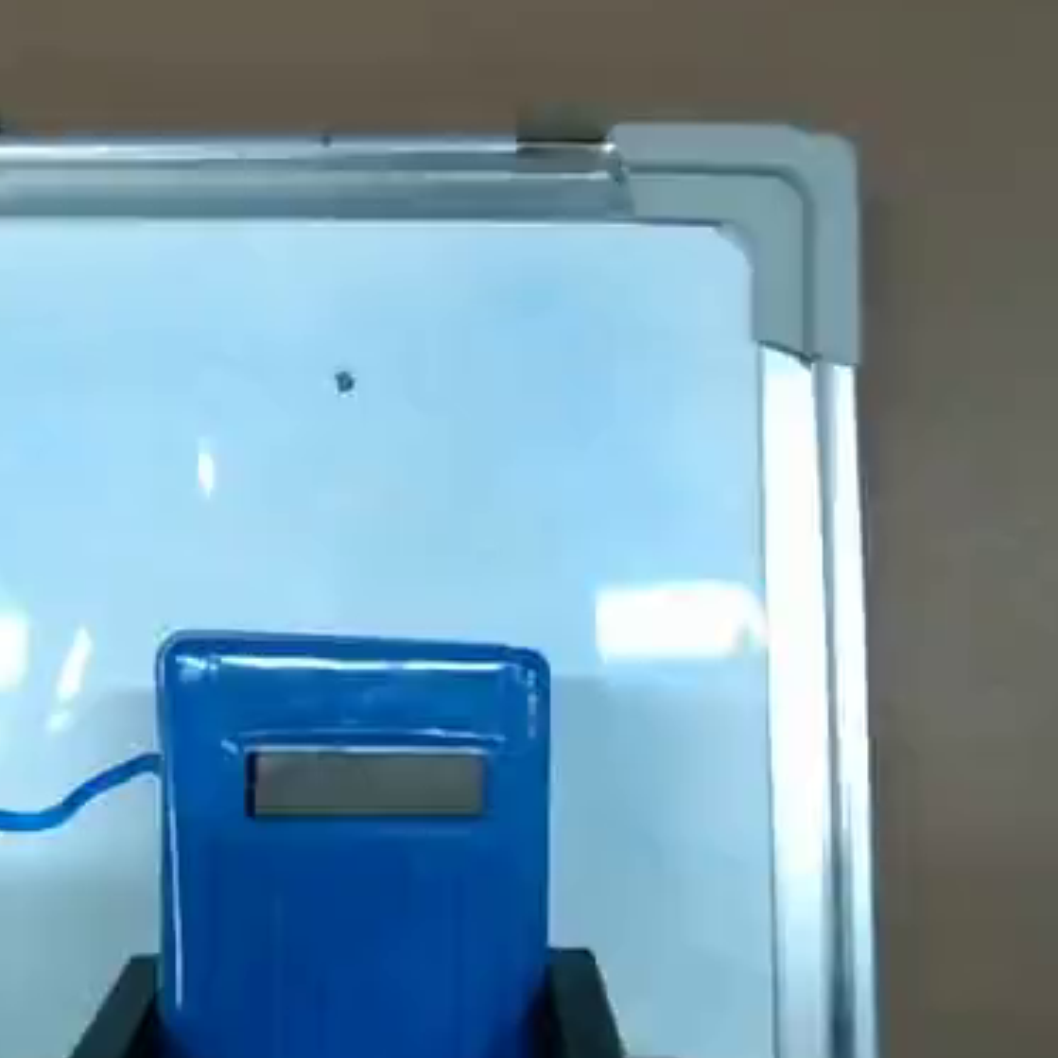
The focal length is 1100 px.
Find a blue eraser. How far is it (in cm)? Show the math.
Position in the image: (353, 801)
Endpoints: (164, 957), (544, 959)
Size in pixels = √((544 - 164)² + (959 - 957)²) = 380 px
Real size ≈ 4.7 cm
Depth = focal length · real size / size in pixels = 1100 · 4.7 / 380 = 13.6 cm
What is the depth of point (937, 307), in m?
0.21
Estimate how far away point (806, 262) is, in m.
0.20
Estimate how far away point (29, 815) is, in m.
0.19
